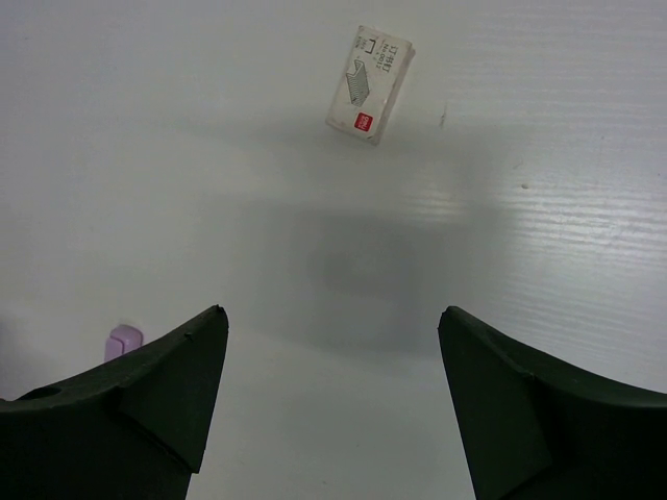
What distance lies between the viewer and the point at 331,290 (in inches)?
10.11

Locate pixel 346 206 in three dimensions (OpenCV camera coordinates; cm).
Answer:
(0.3, -2.9, 24.7)

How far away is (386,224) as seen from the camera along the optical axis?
0.793 feet

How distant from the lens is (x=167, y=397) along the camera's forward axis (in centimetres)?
9.4

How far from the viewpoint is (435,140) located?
8.95 inches

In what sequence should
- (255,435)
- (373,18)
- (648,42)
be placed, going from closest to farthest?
(648,42) → (373,18) → (255,435)

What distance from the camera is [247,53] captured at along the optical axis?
25.2cm

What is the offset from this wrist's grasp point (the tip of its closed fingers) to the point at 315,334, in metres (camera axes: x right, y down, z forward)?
(-0.014, 0.030, 0.115)

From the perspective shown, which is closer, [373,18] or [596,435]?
[596,435]

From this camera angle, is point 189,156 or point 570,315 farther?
point 189,156

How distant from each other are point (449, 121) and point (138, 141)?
0.210 meters

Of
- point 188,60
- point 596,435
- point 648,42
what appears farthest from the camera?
point 188,60

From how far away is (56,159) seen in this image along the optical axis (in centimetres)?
30.8

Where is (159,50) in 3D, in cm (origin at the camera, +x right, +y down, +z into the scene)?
(-12.0, -13.6, 27.0)

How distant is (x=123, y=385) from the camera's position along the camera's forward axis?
0.253 feet

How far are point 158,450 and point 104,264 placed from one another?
0.854 ft

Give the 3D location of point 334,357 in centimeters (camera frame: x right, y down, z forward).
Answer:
(-0.4, 6.6, 26.3)

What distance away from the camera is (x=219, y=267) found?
0.913 ft

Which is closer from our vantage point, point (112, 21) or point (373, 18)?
point (373, 18)

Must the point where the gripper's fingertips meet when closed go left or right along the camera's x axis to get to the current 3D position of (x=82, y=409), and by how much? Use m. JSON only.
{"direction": "left", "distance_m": 0.038}

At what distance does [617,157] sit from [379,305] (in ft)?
0.482

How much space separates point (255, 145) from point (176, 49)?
0.085m

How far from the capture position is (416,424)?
0.252m

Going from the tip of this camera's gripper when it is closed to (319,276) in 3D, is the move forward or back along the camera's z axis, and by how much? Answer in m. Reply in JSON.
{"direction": "forward", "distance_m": 0.109}

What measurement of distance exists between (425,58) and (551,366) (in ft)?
0.616

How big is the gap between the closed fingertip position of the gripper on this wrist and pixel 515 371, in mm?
74

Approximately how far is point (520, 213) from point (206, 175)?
7.68 inches
